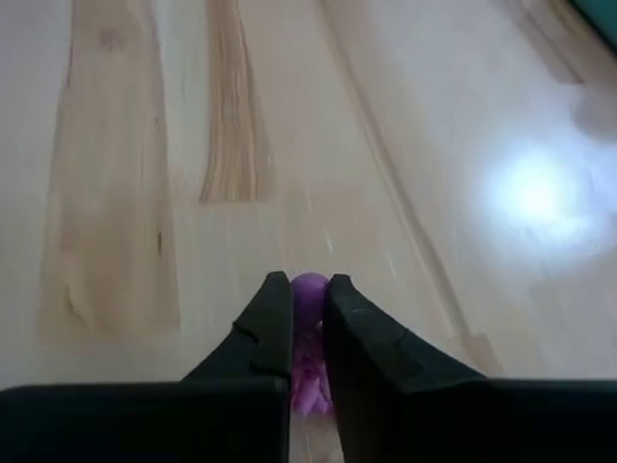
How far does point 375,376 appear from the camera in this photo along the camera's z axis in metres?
0.066

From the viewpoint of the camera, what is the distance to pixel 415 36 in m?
0.262

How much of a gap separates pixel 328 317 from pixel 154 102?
0.446 ft

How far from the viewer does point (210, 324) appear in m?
0.135

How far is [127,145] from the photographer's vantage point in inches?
6.44

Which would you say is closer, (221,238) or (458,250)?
(221,238)

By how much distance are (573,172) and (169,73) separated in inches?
8.32

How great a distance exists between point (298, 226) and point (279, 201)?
0.014 m

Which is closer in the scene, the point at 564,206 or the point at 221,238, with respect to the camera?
the point at 221,238

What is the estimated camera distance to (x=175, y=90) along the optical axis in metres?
0.187

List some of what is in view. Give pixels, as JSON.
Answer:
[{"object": "purple trinket", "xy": [309, 295]}]

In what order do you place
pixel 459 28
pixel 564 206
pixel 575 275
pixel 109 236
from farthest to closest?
pixel 459 28, pixel 564 206, pixel 575 275, pixel 109 236

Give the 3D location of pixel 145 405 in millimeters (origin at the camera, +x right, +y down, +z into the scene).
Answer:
(-13, 14, 34)

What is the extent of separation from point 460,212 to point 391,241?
1.61 inches

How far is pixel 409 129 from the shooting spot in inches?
8.39

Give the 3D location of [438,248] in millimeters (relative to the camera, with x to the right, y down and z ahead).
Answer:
(53, 7, 177)

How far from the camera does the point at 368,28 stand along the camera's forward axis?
0.254 m

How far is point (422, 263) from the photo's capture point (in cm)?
17.1
